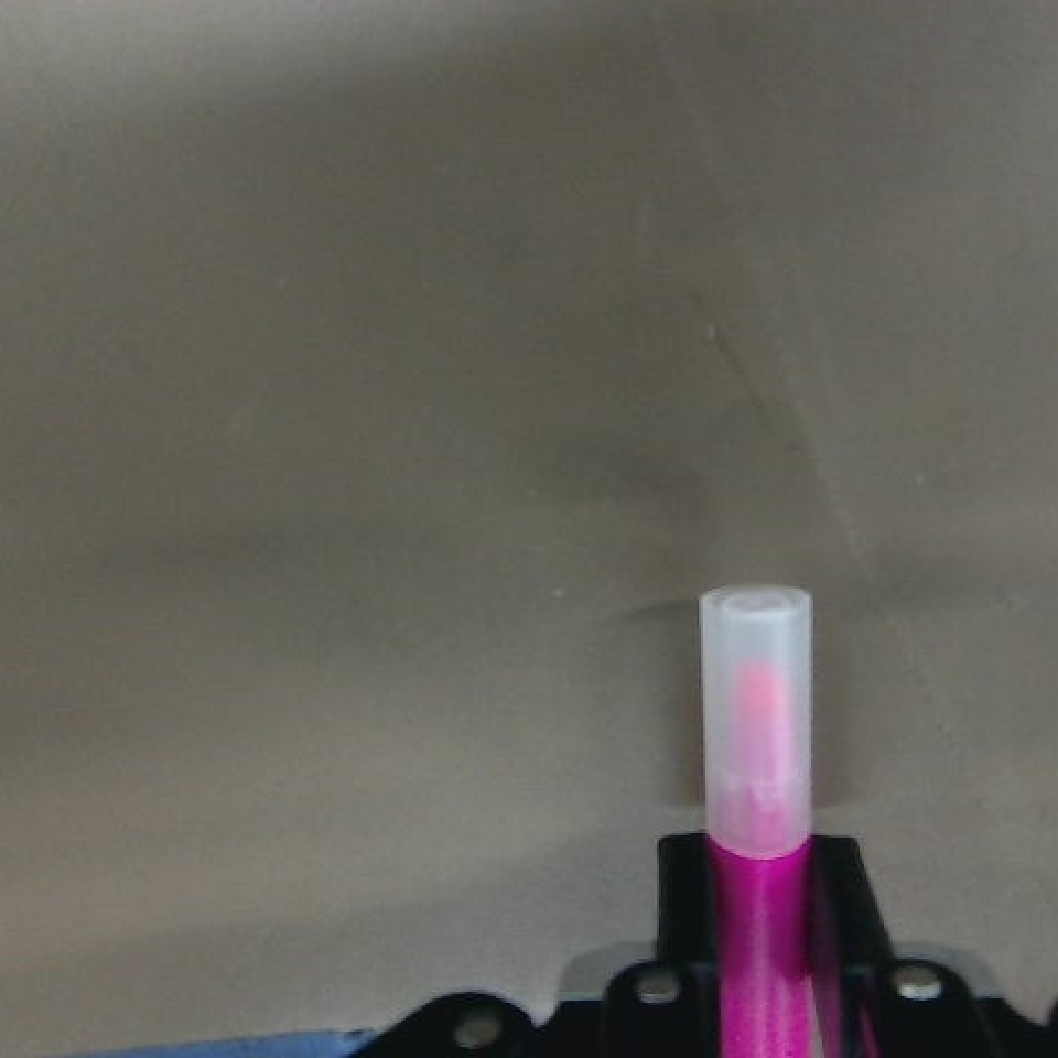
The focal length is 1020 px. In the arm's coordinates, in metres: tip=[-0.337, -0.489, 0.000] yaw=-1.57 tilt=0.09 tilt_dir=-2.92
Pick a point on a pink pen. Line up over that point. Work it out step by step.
Pink pen: pixel (752, 627)
Where the gripper would land: (757, 899)
Error right in the image ≈ -0.001 m
Error up in the image ≈ 0.047 m
Image right, in the arm's axes = (cos(yaw), sin(yaw)) = (cos(-1.57), sin(-1.57)) = (0.001, -1.000)
Image up, in the arm's axes = (-sin(yaw), cos(yaw)) = (1.000, 0.001)
Move = error right × image right + error up × image up = -0.001 × (0.001, -1.000) + 0.047 × (1.000, 0.001) = (0.047, 0.001) m
Goal = tip + move = (-0.337, -0.489) + (0.047, 0.001) = (-0.290, -0.488) m
Length of the move = √(0.047² + 0.001²) = 0.047 m
Lined up before moving (within 0.02 m)? 0.047 ≥ 0.02, so no
